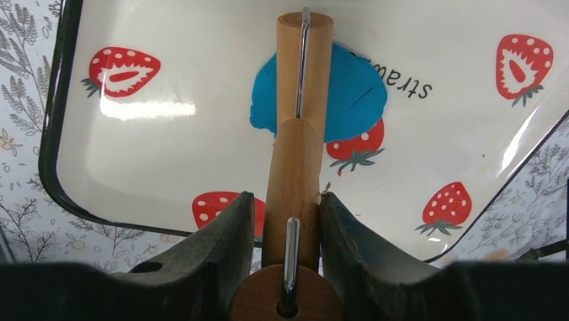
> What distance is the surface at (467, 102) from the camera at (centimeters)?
27.9 centimeters
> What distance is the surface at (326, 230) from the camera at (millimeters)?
114 millimeters
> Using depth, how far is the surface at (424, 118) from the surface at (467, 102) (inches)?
1.4 inches
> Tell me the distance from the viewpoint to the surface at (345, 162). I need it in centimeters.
28.6 centimeters
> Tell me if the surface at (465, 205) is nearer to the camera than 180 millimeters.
No
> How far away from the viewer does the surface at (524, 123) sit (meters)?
0.307 meters
